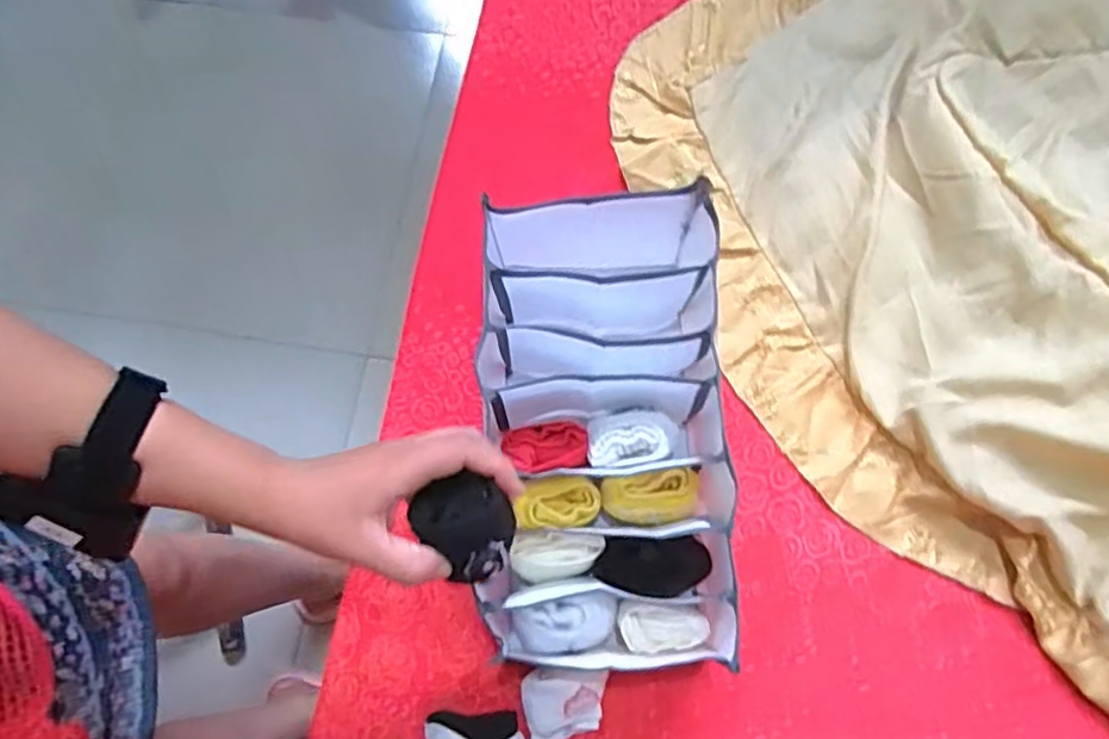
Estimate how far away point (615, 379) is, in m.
0.511
